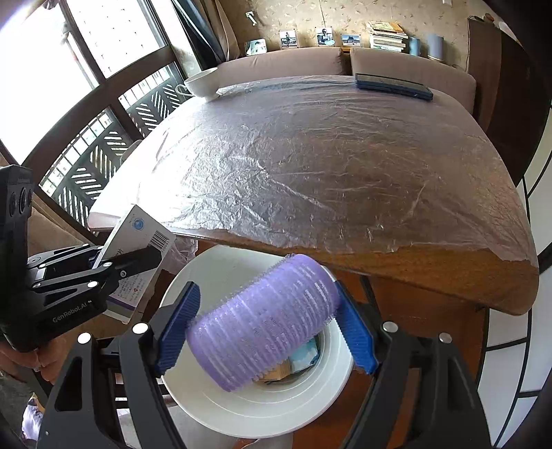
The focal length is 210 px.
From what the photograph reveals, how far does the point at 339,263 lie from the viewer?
0.151 metres

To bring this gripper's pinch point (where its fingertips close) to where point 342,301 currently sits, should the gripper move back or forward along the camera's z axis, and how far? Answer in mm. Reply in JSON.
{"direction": "back", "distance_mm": 36}

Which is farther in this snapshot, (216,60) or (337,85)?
(216,60)

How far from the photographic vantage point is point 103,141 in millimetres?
924

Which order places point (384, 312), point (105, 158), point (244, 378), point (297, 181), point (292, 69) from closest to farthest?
1. point (244, 378)
2. point (297, 181)
3. point (384, 312)
4. point (105, 158)
5. point (292, 69)

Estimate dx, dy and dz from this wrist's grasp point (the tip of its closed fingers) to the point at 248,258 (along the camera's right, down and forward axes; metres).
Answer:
(-0.028, 0.004, 0.198)

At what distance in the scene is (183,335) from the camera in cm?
8.3

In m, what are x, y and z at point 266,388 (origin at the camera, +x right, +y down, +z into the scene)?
(0.001, 0.299, 0.325)

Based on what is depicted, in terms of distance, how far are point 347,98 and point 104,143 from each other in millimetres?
1334

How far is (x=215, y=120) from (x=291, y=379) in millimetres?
521

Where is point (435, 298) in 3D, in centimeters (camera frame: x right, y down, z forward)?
(83.3, 32.4, 75.2)

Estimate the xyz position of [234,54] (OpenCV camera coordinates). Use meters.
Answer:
(-0.240, -1.370, 1.202)

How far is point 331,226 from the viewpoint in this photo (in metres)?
0.168

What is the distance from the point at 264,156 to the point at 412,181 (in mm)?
167

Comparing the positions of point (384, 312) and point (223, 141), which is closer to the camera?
point (223, 141)

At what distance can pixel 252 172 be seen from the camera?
22.9cm

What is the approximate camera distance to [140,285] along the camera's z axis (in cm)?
14.8

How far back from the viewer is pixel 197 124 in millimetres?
352

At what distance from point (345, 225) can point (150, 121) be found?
5.258ft

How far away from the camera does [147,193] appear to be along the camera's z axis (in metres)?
0.268

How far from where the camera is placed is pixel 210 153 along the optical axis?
0.276 m

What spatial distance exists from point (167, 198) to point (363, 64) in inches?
55.36

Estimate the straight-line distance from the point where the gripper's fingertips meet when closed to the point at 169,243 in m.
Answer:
0.094

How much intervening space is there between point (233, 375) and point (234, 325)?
0.069 feet

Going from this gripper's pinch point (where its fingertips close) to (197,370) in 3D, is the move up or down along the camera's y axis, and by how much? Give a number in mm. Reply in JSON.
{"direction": "down", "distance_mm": 188}

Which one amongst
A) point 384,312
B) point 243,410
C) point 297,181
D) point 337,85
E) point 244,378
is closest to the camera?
point 244,378

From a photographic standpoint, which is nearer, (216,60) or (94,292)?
(94,292)
